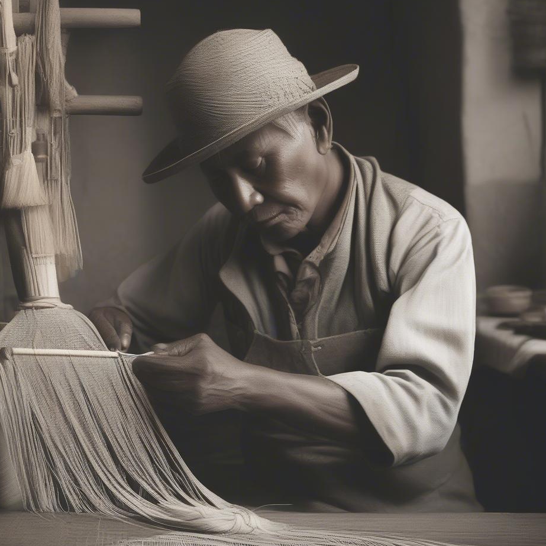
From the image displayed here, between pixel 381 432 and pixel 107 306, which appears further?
pixel 107 306

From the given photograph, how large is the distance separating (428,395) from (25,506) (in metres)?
0.68

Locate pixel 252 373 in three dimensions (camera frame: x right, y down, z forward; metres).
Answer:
(-0.03, 0.16, 1.09)

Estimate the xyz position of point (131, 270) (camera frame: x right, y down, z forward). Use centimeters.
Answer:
(-30, -1, 149)

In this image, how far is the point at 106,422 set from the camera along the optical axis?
111 centimetres

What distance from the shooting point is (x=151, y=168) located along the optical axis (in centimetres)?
125

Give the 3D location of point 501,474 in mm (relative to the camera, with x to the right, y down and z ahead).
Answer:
(472, 417, 1449)

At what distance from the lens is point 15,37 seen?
44.4 inches

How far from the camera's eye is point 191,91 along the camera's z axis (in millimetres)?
1087

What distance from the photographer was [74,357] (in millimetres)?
1096

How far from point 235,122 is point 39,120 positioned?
0.33 meters

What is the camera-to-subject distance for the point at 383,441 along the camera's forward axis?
1086 mm

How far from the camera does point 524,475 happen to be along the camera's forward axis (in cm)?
144

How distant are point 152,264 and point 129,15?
486mm

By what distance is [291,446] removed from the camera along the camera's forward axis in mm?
1301

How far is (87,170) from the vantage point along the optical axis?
57.4 inches

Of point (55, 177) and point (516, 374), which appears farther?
point (516, 374)

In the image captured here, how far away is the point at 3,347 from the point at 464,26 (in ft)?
3.39

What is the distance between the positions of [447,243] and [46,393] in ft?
2.28

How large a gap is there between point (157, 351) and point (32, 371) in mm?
200

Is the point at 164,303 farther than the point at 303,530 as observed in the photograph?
Yes
